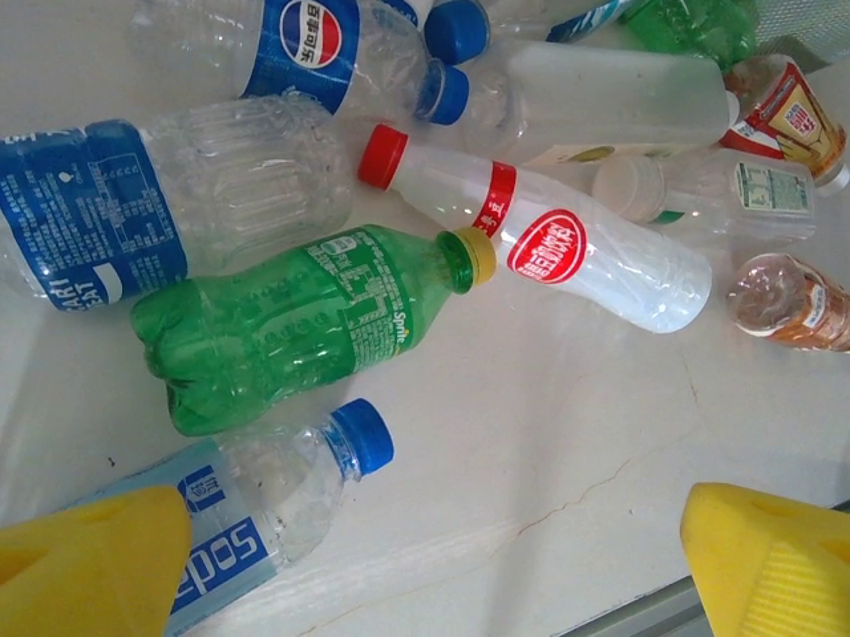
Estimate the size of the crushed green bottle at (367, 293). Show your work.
Actual size ≈ 15.6 cm
Endpoints: (156, 376), (493, 245)
Apparent size = √((493 − 156)² + (376 − 245)²) = 362 px
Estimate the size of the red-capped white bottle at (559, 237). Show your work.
Actual size ≈ 20.1 cm
Endpoints: (367, 147), (703, 305)
Apparent size = √((703 − 367)² + (305 − 147)²) = 371 px
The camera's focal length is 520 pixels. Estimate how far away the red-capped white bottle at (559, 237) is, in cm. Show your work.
Distance = focal length × actual size ÷ apparent size = 520 × 20.1 ÷ 371 = 28.2 cm
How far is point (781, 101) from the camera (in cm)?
35.7
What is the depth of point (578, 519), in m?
0.31
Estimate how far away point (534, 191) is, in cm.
26.5
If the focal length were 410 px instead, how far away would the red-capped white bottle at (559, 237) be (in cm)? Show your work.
Distance = focal length × actual size ÷ apparent size = 410 × 20.1 ÷ 371 = 22.2 cm
